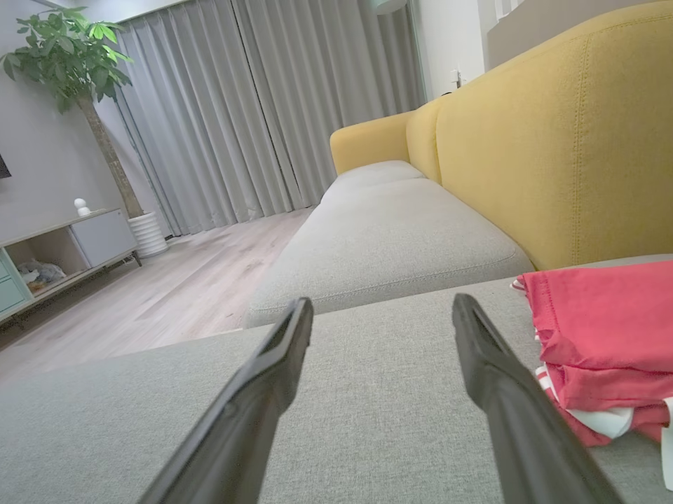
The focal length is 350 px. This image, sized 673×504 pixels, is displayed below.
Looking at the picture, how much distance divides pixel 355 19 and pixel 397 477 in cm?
390.2

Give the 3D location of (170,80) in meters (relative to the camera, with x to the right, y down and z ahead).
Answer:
(-1.602, -1.665, 3.671)

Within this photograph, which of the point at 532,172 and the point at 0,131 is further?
the point at 0,131

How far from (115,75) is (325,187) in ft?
6.42

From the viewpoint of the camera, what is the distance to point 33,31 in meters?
2.86

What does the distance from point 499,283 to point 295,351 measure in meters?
0.40

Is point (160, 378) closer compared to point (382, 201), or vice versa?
point (160, 378)

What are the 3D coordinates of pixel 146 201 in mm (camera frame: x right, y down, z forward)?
(-1949, -517, 3856)

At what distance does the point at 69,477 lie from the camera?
11.22 inches

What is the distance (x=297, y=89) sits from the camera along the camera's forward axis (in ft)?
11.72

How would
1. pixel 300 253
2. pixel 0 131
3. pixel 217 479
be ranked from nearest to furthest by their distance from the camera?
pixel 217 479
pixel 300 253
pixel 0 131

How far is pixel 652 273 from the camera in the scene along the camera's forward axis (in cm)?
23.0

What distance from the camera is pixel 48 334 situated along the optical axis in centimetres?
197.3

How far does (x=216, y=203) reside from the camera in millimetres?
3995

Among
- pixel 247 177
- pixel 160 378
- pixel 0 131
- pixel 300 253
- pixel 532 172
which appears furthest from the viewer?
pixel 247 177

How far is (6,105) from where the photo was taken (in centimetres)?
262.6

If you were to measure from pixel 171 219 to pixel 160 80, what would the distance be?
54.64 inches

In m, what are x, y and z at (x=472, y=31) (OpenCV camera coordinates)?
(0.665, -1.078, 1.685)

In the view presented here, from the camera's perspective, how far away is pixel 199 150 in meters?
3.84

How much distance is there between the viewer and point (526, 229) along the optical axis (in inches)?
25.02

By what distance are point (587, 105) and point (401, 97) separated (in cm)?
333.6

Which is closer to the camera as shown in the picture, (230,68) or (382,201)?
(382,201)

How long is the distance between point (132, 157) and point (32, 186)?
1332 millimetres
